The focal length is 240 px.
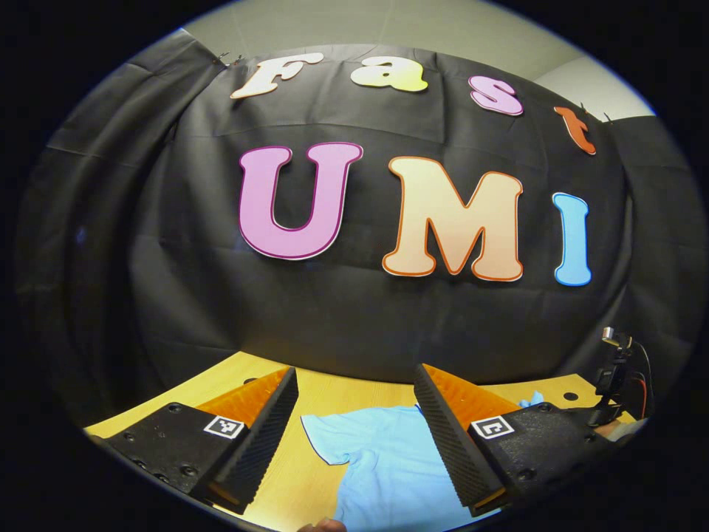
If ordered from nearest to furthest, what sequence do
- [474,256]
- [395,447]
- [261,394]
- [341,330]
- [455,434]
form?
1. [455,434]
2. [261,394]
3. [395,447]
4. [474,256]
5. [341,330]

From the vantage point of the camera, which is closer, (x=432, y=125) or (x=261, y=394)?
(x=261, y=394)

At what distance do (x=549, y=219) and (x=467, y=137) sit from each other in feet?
1.035

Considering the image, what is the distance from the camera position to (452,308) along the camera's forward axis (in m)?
0.464

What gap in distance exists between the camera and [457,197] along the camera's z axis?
45.4cm

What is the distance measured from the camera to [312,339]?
514mm

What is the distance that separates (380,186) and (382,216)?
0.076 m

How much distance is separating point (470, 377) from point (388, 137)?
0.694 metres

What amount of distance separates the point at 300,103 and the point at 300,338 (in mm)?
717

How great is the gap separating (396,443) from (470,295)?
363mm

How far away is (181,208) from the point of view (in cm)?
52.0

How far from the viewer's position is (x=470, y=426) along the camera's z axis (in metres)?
0.063

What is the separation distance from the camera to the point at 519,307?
44.4cm

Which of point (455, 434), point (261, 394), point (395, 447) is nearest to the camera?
point (455, 434)

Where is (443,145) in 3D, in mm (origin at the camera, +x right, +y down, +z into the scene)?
(213, -333, 473)

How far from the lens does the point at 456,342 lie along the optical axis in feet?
1.548

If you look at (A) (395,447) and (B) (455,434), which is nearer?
(B) (455,434)

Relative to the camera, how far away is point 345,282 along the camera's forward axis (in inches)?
19.06

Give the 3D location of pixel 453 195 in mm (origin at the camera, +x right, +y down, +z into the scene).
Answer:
(210, -173, 455)

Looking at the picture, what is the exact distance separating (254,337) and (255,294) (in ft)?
0.445

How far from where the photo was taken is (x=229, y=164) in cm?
51.3

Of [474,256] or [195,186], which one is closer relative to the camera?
[474,256]

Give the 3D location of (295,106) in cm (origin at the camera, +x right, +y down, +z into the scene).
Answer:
(-17.2, -51.8, 51.1)
